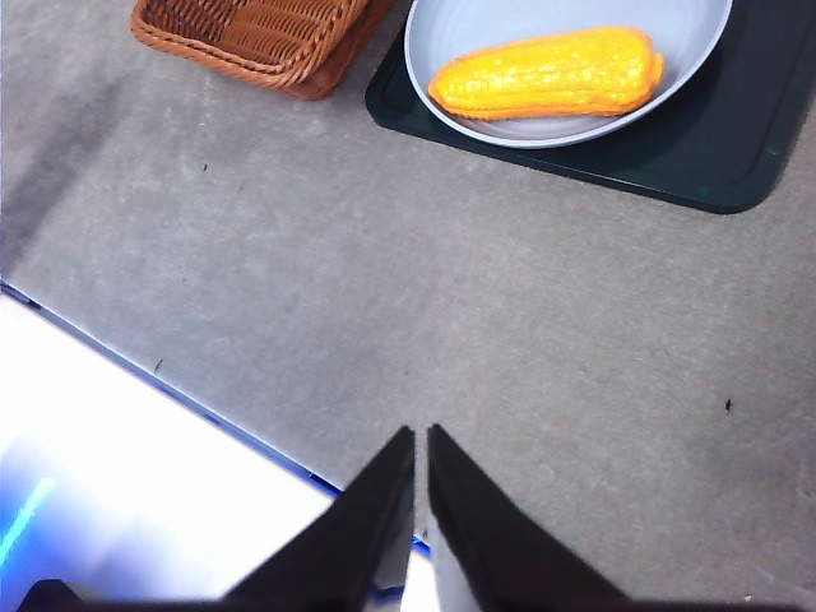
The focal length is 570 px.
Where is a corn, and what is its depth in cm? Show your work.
Location: (599, 70)
Edges: (434, 77), (664, 69)
Span in the image = sqrt((664 - 434)**2 + (77 - 69)**2) = 230 px
Actual span ~ 13.1 cm
Distance from the camera = focal length * actual span / span in the image = 570 * 13.1 / 230 = 32.5 cm
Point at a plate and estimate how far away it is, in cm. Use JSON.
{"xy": [446, 28], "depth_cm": 39.8}
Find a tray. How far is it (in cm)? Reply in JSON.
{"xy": [709, 152], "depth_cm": 32.1}
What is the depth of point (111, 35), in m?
0.547
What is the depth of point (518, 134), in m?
0.360
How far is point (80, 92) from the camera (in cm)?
53.0
